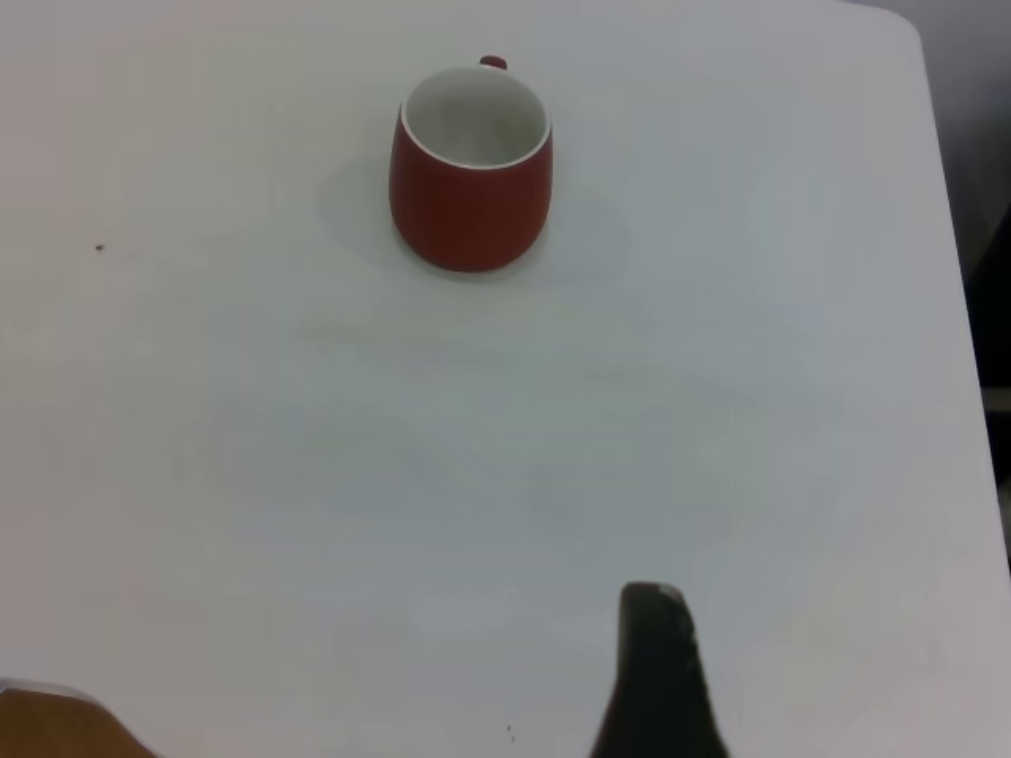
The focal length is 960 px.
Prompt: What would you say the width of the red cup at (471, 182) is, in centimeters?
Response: 9.0

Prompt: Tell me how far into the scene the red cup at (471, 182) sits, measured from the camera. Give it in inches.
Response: 20.0

